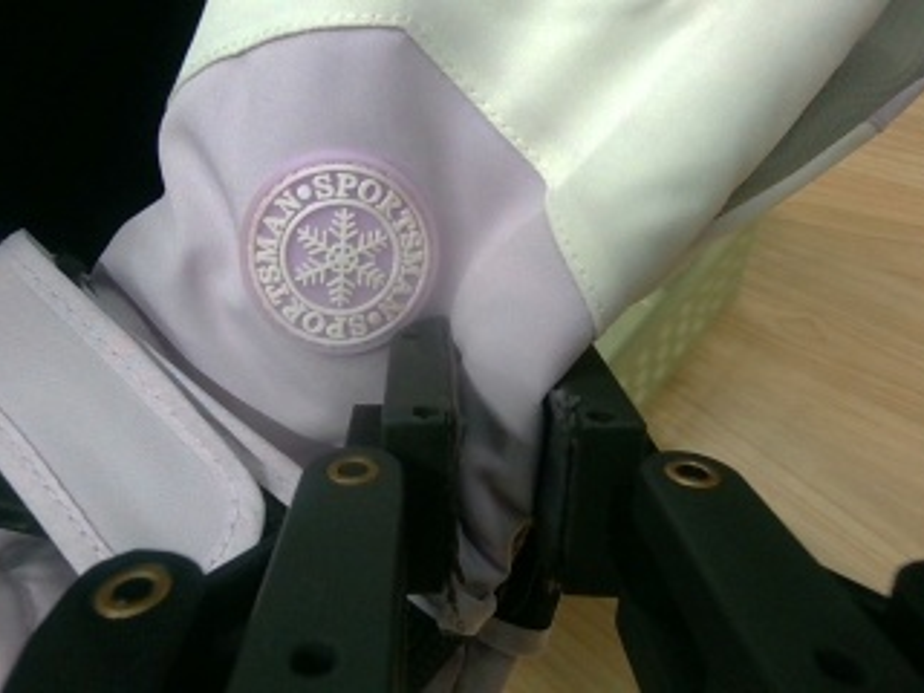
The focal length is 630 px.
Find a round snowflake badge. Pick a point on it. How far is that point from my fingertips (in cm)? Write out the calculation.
Where the fingertips would meet: at (473, 382), depth ≈ 11.2 cm
Round snowflake badge: at (342, 241), depth ≈ 9.1 cm
Ahead = object depth − fingertip depth = 9.1 − 11.2 = -2.1 cm
Right of the fingertips ≈ -2.1 cm
Down from the fingertips ≈ -2.2 cm
Straight-line distance = √(ahead² + right² + down²) = √((-2.1)² + (-2.1)² + (-2.2)²) = 3.7 cm
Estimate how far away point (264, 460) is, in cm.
9.2
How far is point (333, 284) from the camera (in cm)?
9.2
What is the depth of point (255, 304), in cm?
9.2
